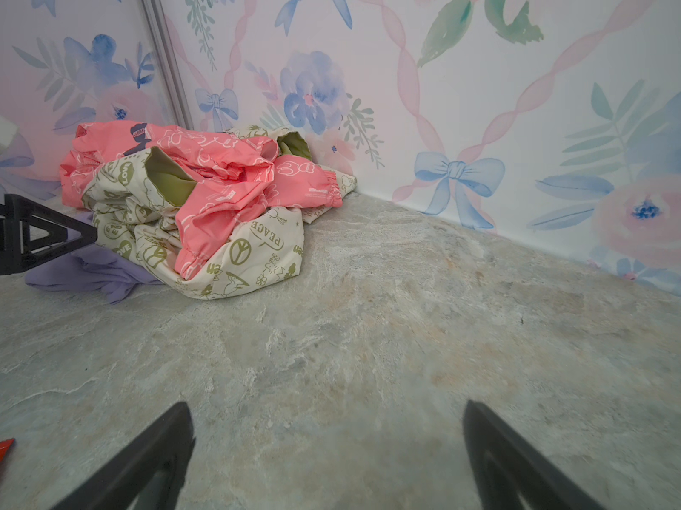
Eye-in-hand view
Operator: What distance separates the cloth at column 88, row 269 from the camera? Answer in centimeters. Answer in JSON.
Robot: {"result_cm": 35.7}
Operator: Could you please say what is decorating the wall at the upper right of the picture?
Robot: It is a painted-style pattern of flowers, leaves, ribbons and bows.
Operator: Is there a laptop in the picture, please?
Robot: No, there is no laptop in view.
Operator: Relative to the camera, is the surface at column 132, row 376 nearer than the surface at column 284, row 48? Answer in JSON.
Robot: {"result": true}
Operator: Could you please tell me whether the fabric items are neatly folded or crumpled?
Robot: Crumpled in a pile
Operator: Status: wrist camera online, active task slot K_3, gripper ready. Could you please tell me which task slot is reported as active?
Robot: K_3
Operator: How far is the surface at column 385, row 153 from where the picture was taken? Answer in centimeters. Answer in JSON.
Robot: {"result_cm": 54.3}
